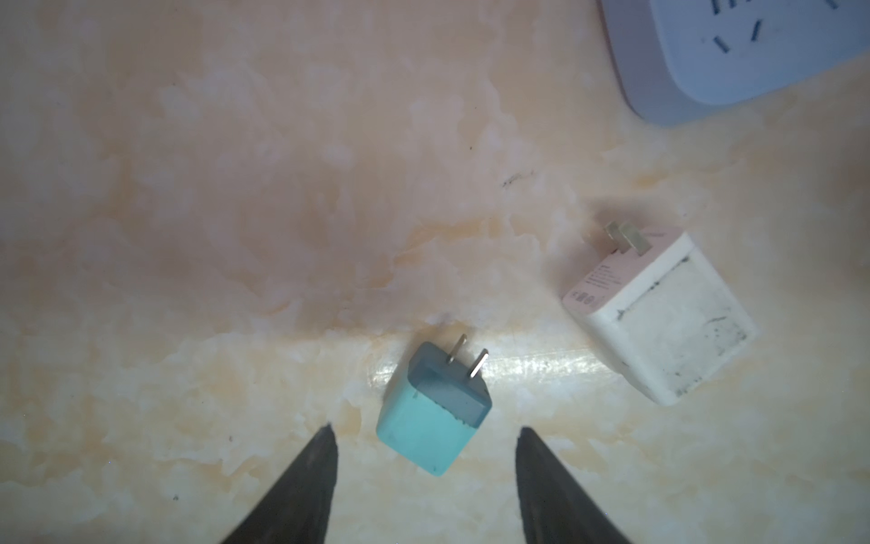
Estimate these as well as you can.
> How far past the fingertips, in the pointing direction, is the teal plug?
36 millimeters.
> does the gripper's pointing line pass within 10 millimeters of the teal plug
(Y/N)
N.
